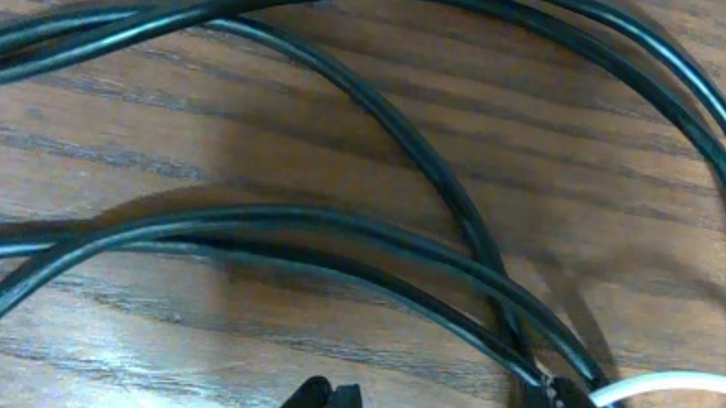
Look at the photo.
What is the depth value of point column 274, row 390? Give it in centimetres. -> 12.3 centimetres.
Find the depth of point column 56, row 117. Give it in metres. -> 0.116 metres.
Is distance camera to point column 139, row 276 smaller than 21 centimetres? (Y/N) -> Y.
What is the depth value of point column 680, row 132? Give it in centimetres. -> 13.0 centimetres.
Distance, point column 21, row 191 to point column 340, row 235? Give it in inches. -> 2.3 inches.
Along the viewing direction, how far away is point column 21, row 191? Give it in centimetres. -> 11.6 centimetres.
